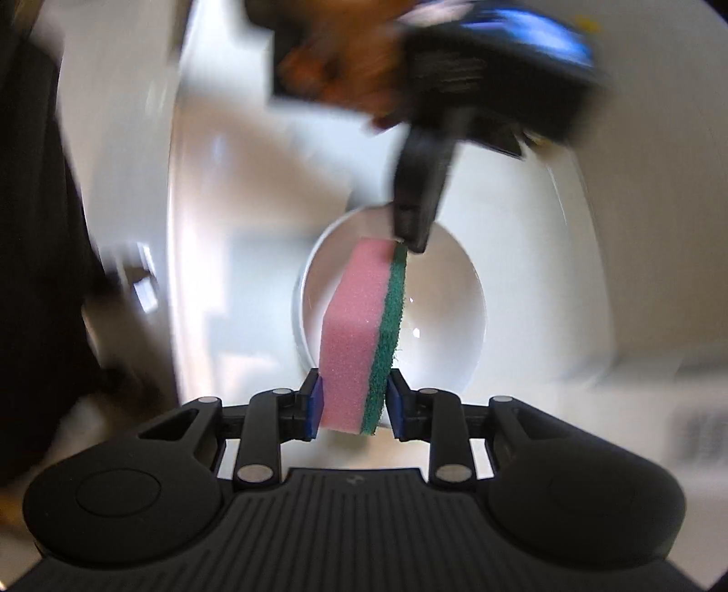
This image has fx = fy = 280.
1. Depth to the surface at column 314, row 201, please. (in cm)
roughly 27.0 centimetres
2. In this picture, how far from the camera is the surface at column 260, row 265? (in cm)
roughly 24.0 centimetres
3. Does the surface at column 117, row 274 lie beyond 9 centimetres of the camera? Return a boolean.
true
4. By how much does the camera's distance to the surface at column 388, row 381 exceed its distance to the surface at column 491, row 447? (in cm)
roughly 4.7 centimetres
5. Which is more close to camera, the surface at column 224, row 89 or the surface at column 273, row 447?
the surface at column 273, row 447
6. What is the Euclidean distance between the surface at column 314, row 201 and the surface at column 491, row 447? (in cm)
roughly 24.7 centimetres
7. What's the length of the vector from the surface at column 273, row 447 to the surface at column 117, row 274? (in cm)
roughly 21.1 centimetres
